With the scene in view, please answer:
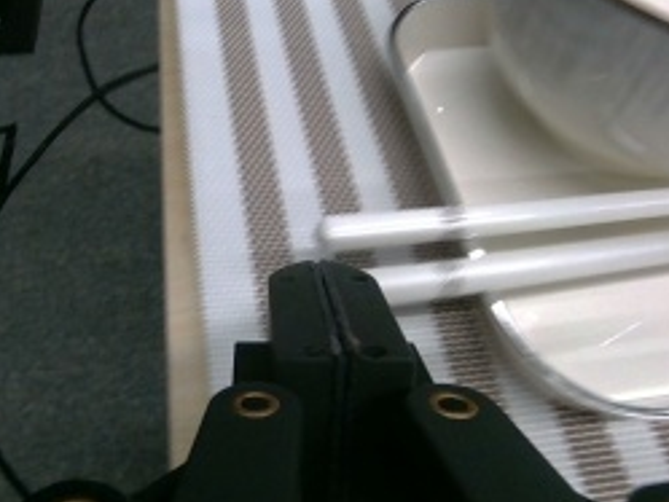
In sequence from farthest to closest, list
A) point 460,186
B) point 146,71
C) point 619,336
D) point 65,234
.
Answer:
point 146,71 → point 65,234 → point 460,186 → point 619,336

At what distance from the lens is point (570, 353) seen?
0.156 metres

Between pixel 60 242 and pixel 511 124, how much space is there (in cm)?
91.0

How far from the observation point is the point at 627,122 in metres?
0.148

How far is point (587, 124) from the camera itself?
0.157 metres

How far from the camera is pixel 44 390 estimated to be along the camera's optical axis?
2.636 ft

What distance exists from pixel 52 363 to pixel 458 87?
0.806 meters

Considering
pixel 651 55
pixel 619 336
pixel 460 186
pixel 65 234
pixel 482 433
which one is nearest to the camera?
pixel 482 433

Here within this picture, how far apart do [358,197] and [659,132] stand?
76 mm

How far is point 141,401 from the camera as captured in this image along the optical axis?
81.1cm

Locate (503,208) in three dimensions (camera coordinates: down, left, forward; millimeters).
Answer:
(-10, -41, 149)

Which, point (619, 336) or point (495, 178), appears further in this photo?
point (495, 178)

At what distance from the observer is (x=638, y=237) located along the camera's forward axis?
0.557ft

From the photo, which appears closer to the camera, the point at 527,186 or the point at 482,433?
the point at 482,433

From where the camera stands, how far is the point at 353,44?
0.713ft

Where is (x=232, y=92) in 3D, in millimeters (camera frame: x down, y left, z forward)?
(-53, 35, 196)

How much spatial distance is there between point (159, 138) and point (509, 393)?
1045 mm

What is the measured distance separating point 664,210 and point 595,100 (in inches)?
1.57

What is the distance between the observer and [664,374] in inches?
6.14

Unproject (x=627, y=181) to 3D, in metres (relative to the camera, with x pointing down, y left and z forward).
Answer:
(-0.021, -0.088, 0.189)

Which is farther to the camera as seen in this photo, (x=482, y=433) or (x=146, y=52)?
(x=146, y=52)

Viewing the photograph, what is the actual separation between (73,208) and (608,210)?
0.983m

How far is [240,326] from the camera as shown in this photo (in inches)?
5.85
